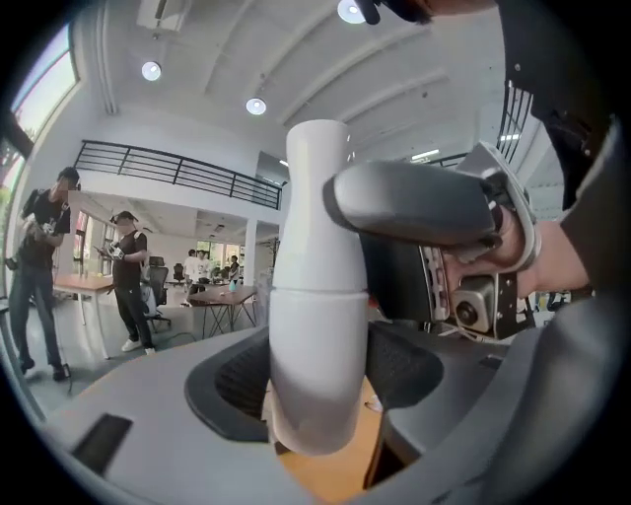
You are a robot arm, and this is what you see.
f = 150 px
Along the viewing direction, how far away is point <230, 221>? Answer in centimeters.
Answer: Approx. 536.8 centimeters.
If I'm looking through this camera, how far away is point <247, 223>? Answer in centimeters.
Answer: Approx. 509.7 centimeters.
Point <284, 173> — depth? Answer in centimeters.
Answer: Approx. 769.3 centimeters.
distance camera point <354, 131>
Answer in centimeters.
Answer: Approx. 568.6 centimeters.
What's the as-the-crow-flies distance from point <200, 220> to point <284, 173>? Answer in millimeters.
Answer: Approx. 4982 millimeters.
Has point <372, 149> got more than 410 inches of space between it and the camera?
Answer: No.
